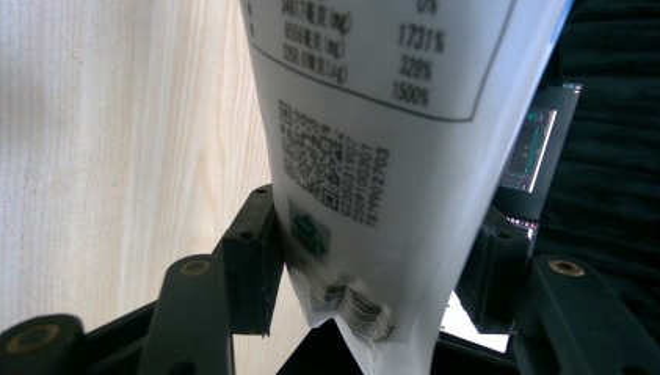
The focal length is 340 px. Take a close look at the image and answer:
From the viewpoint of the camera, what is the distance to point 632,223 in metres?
1.422

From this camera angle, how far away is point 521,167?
1075mm

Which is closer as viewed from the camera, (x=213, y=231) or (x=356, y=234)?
(x=356, y=234)

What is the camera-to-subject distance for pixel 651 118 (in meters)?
1.370

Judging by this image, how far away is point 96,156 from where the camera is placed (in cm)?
15.3

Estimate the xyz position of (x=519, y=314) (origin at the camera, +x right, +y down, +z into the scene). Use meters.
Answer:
(0.042, 0.028, 0.074)

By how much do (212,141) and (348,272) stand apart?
0.176 meters

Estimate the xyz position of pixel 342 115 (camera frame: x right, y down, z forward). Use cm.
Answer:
(0.2, -1.2, 5.5)

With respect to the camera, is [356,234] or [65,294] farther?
[65,294]

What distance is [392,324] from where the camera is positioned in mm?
77

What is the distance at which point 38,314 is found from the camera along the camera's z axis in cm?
14.6

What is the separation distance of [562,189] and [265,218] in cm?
170.5

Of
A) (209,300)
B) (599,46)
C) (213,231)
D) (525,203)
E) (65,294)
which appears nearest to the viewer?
(209,300)

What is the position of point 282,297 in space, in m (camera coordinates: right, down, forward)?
(-0.055, 0.129, 0.401)

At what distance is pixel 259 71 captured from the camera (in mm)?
64

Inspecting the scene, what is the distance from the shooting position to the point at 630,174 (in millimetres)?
1402

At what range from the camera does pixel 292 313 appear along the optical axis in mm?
446

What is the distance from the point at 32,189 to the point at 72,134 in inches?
1.03

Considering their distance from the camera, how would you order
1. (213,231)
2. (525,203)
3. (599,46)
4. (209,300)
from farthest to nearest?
(599,46)
(525,203)
(213,231)
(209,300)

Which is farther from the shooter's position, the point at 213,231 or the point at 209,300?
the point at 213,231

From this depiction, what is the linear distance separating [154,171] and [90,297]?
0.226ft
